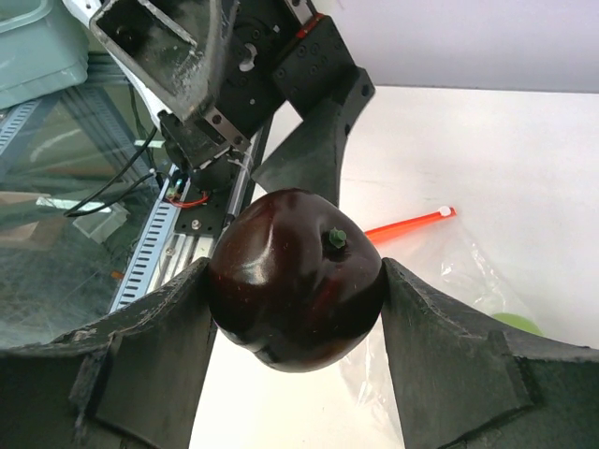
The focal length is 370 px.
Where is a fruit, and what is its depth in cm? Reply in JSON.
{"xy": [295, 278], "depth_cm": 11.3}
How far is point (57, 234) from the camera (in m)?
0.553
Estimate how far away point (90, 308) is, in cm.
48.6
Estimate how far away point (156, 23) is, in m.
0.156
